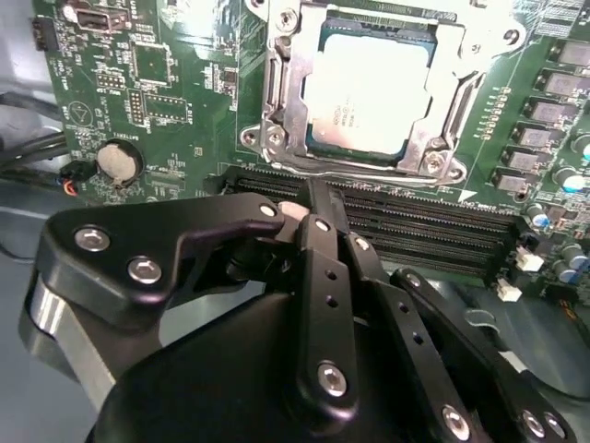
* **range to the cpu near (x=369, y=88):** 14 centimetres
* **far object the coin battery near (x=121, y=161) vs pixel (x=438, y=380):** the coin battery near (x=121, y=161)
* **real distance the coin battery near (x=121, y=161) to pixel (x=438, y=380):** 17 centimetres
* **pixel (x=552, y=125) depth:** 15 centimetres
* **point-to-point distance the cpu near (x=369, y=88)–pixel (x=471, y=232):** 9 centimetres
